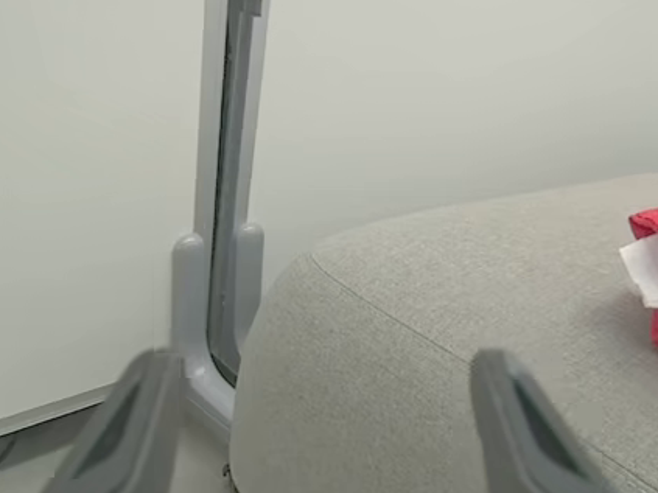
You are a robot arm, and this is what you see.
the depth at the spot at (184, 234)?
0.831 m
Seen from the camera, which is farther off, the spot at (425, 473) or the spot at (42, 94)?
the spot at (42, 94)
Could you estimate how far the spot at (301, 486) is from the camera?
0.565 m
Please identify which of the spot at (301, 375) and the spot at (30, 176) is nearest the camera.
the spot at (301, 375)
